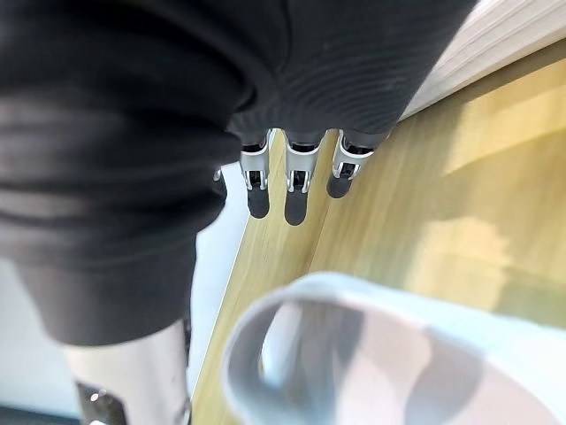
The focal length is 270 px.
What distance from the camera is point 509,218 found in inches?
4.19

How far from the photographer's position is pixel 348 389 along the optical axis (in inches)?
5.23

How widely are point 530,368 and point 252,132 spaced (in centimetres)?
10.9

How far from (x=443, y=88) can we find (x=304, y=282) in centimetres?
13.5

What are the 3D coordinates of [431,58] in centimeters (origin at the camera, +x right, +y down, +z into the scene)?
(3.3, -3.5, 5.7)

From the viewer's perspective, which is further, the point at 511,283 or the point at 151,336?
the point at 511,283

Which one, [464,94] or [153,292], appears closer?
[153,292]

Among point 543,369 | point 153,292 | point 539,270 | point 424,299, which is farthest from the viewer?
point 424,299

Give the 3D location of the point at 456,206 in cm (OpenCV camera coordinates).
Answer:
(8.9, -0.8, 13.0)

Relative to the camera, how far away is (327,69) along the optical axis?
0.183 ft

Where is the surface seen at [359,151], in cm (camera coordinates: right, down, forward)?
(3.5, -3.0, 11.3)

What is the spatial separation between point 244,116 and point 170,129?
0.028 meters

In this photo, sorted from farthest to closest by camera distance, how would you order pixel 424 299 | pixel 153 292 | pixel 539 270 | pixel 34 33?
1. pixel 424 299
2. pixel 539 270
3. pixel 153 292
4. pixel 34 33

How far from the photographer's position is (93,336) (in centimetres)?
4.8

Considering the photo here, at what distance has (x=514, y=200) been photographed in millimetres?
106

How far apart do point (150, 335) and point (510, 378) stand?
112 millimetres

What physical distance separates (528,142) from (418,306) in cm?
8.0

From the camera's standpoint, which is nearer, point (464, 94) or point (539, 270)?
point (539, 270)

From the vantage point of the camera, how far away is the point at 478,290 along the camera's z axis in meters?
0.113

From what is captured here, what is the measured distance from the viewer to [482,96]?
0.130 metres

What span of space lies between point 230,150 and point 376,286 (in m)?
0.126

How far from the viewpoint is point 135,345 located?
0.051 meters

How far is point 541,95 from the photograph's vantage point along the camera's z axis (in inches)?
4.09
